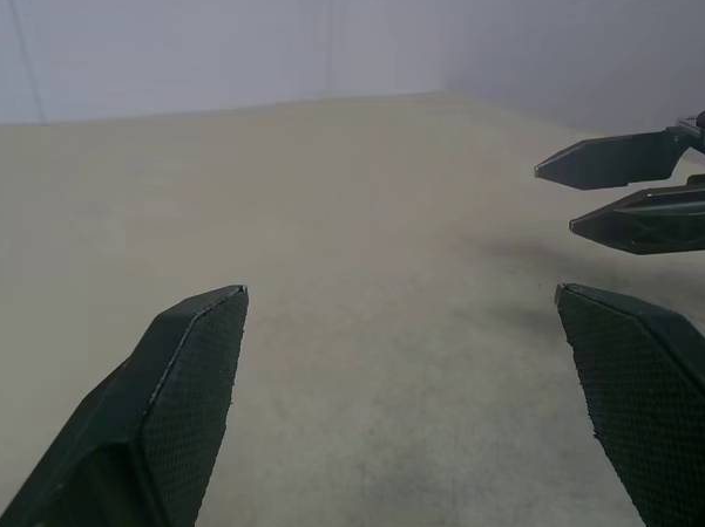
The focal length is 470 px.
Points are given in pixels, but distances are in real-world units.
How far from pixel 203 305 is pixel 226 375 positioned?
0.02 m

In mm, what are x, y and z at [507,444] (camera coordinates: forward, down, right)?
(168, 66, 56)

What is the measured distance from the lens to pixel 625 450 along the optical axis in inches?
3.06

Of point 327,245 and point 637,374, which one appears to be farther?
point 327,245

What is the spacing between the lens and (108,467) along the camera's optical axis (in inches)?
2.19

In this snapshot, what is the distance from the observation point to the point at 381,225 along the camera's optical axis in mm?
319

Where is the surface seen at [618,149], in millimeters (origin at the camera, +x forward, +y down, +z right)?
(230, -58, 134)

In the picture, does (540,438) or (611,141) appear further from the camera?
(611,141)

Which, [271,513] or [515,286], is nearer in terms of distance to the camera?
[271,513]

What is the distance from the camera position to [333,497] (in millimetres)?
147

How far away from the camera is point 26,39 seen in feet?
1.46

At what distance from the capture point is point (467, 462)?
16.1cm

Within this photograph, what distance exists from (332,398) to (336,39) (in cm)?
58.4

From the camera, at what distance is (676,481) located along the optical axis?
66 mm

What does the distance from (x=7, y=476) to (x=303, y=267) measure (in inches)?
6.29

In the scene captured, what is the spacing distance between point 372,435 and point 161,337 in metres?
0.12

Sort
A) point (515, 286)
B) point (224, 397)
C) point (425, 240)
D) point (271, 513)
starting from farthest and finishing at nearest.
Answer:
point (425, 240), point (515, 286), point (271, 513), point (224, 397)

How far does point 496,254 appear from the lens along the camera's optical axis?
291 millimetres

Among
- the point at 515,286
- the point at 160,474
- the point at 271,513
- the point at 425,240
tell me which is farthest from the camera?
the point at 425,240

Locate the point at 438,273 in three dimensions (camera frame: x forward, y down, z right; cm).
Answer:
(26.8, 0.6, 4.9)

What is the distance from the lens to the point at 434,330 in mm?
223

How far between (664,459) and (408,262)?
0.21 metres

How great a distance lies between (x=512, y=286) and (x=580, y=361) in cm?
17.2
